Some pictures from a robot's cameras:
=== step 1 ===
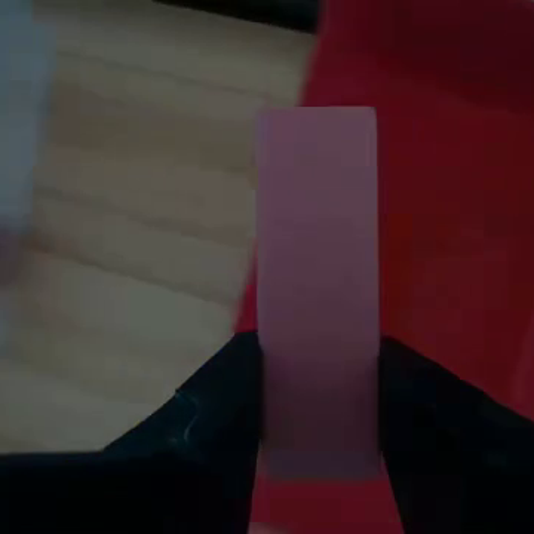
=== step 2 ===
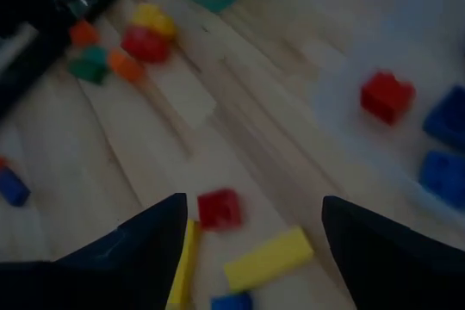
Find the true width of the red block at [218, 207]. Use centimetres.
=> 4 cm
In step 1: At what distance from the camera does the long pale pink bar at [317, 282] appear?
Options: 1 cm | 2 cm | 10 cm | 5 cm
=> 10 cm
